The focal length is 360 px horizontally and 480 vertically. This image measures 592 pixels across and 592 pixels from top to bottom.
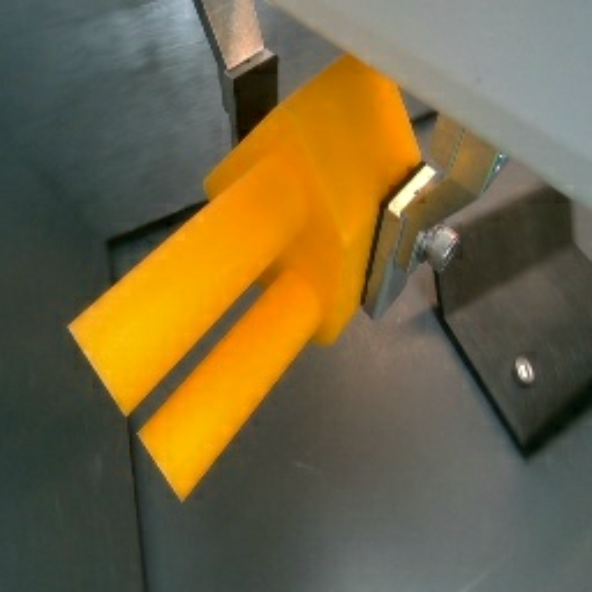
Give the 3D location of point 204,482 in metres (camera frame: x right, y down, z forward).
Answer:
(-0.047, 0.077, 0.203)

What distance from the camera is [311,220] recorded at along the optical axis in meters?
0.104

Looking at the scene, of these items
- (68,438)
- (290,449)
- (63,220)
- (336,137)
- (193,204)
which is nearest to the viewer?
(336,137)

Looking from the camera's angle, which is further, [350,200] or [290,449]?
[290,449]

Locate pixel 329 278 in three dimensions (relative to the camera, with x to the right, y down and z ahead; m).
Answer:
(0.012, -0.004, 0.110)

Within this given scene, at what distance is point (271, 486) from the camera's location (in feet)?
0.659

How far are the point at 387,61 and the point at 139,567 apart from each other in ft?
0.641

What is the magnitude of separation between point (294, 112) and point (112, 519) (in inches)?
6.69

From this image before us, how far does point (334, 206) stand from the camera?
0.099m

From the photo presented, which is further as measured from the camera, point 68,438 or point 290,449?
point 290,449

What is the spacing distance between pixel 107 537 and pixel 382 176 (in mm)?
174

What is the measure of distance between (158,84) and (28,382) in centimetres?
18.5

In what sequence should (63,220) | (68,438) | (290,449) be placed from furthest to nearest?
(63,220) > (290,449) > (68,438)

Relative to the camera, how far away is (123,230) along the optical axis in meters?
0.280

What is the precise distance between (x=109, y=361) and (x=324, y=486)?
0.152 meters

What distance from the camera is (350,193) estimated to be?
0.102 metres

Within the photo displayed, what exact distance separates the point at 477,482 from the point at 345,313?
13.6 centimetres

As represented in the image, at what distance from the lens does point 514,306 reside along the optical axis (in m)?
0.242

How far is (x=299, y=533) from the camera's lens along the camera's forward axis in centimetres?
19.0

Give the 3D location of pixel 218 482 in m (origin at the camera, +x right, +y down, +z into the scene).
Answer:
(-0.040, 0.077, 0.203)

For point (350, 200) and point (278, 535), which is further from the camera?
point (278, 535)

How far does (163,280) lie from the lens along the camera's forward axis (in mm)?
85

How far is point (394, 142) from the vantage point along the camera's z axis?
110 millimetres
